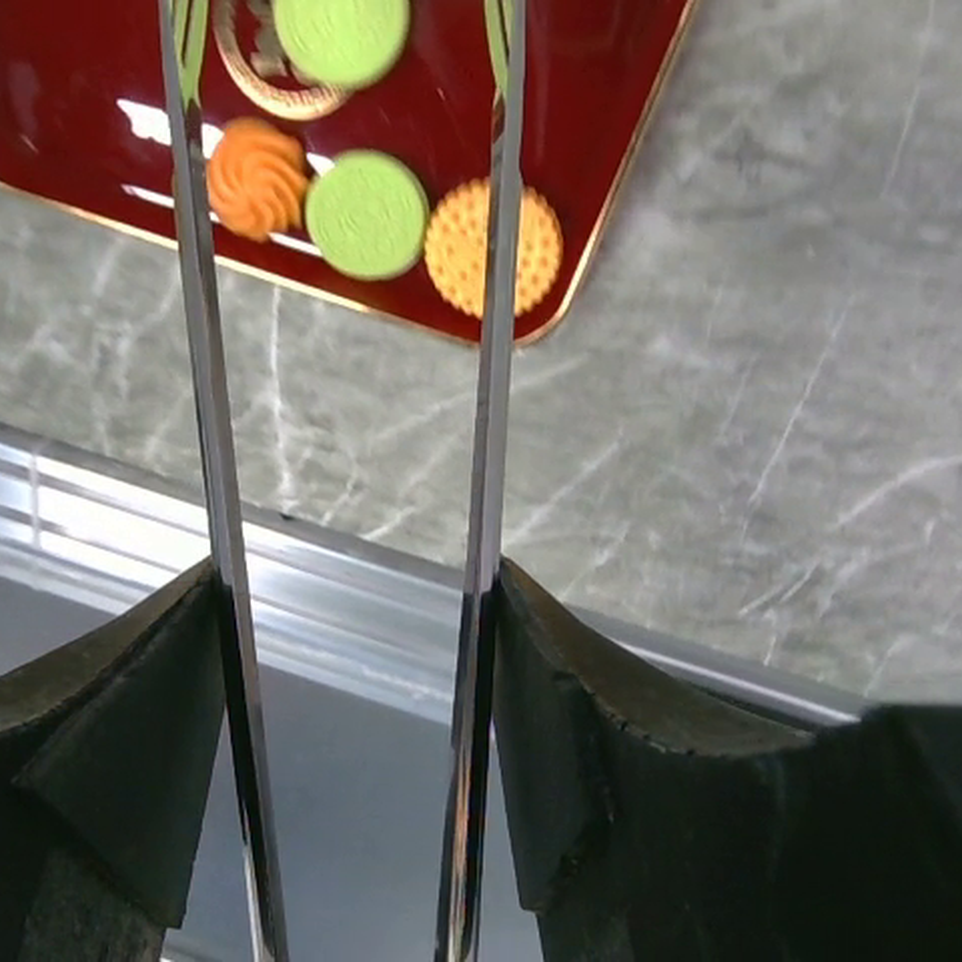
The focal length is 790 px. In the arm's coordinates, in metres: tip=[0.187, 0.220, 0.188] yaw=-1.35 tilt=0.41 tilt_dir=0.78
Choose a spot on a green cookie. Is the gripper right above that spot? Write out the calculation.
Green cookie: pixel (341, 31)
Where the gripper would land: (476, 303)
Offset right in the image ≈ -0.049 m
Offset up in the image ≈ 0.088 m
Image right, in the arm's axes = (cos(yaw), sin(yaw)) = (cos(-1.35), sin(-1.35)) = (0.219, -0.976)
Image up, in the arm's axes = (-sin(yaw), cos(yaw)) = (0.976, 0.219)
Move = offset right × image right + offset up × image up = -0.049 × (0.219, -0.976) + 0.088 × (0.976, 0.219) = (0.075, 0.067) m
Target = tip + move = (0.187, 0.220) + (0.075, 0.067) = (0.262, 0.287) m
Distance to move = √(0.075² + 0.067²) = 0.101 m
Lined up (within 0.02 m)? 0.101 ≥ 0.02, so no
